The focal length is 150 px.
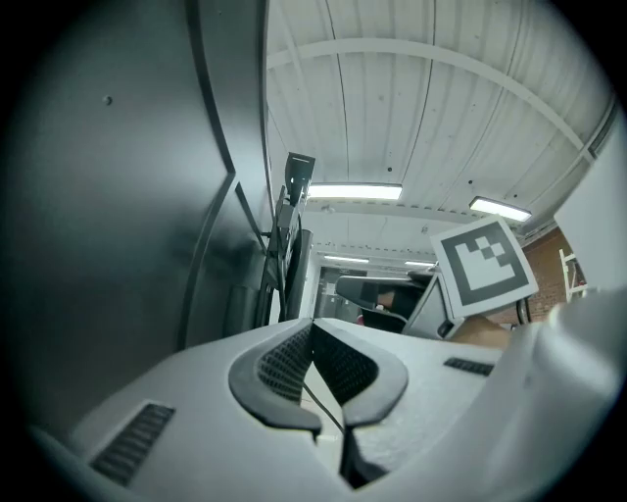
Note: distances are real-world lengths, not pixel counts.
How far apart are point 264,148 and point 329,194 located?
57.64 inches

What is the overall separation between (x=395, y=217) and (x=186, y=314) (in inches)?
99.37

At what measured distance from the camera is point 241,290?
0.248 meters

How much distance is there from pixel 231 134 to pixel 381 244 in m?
4.046

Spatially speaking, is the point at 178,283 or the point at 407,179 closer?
the point at 178,283

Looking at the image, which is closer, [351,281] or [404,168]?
[351,281]

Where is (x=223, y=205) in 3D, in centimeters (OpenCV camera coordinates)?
(-10.6, -5.1, 15.9)

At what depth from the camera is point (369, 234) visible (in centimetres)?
332.4

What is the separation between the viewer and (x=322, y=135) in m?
1.367

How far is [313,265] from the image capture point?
4636mm

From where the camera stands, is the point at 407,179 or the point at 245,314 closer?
the point at 245,314

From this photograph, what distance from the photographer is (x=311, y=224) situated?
3321 millimetres

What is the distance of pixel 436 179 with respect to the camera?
1.494 metres

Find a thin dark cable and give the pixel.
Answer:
(330,415)

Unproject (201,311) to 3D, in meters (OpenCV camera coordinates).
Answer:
(-0.128, 0.073, 0.141)

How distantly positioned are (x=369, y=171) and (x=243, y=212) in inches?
74.79

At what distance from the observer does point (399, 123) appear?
1043 millimetres

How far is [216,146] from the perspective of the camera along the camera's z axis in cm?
11.7
